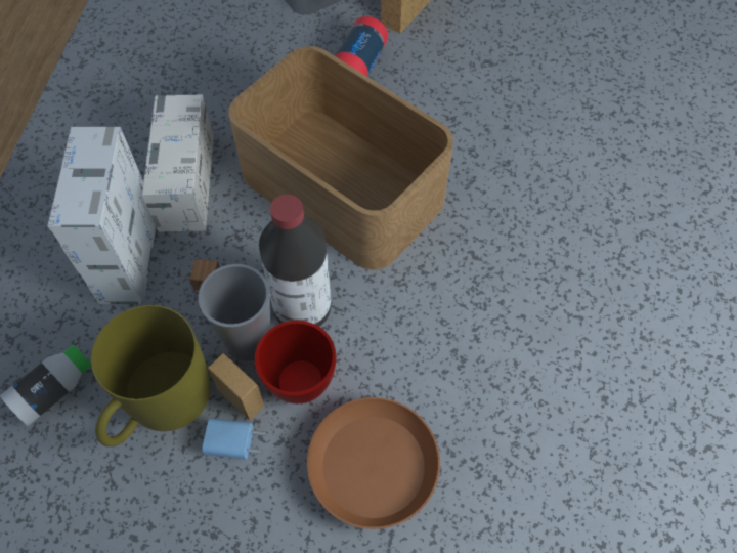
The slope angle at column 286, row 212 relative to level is 0°.
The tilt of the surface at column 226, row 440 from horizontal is 1°.
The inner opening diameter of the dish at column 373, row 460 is 13 cm.
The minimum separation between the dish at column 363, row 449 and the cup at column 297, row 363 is 2 cm.
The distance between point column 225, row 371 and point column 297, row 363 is 10 cm.
